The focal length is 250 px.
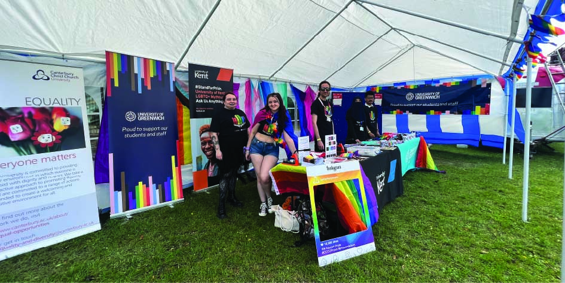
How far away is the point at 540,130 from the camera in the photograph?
625 cm

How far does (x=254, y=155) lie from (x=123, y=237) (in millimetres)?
1542

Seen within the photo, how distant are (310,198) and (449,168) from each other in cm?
431

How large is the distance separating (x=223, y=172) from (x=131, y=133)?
3.95 ft

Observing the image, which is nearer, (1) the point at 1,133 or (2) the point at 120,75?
(1) the point at 1,133

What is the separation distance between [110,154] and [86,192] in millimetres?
472

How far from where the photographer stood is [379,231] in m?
2.43

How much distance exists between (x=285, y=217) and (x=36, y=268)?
209cm

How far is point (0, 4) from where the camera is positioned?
1.97 meters

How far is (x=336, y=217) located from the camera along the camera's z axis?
229 cm

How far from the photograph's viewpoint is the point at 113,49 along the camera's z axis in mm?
2910

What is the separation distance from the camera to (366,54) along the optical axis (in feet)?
17.7

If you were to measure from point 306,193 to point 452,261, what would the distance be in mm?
1273

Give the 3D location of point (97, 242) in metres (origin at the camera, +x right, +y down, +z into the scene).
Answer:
(-1.79, 0.97, 2.39)

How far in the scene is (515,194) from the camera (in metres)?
3.38

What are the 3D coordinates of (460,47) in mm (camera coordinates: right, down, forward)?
(3009, -1585, 4180)

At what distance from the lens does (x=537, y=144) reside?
6242mm

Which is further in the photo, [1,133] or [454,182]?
[454,182]

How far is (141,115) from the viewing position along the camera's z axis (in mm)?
3086

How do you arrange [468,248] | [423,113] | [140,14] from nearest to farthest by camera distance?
[468,248] → [140,14] → [423,113]

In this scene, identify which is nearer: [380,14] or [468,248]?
[468,248]

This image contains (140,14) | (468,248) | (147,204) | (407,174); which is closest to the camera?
(468,248)

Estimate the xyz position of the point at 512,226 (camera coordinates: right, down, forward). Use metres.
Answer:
(2.31, 0.85, 2.49)
